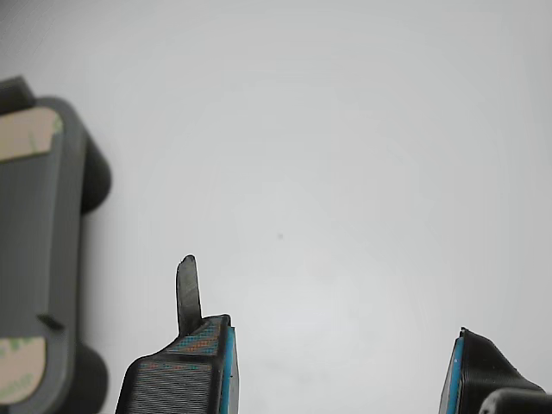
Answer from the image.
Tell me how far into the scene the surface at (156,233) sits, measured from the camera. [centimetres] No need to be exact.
31 cm
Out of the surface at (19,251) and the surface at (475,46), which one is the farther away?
the surface at (475,46)
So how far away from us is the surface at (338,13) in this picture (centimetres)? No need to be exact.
36 cm
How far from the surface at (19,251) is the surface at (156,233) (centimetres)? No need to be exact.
8 cm
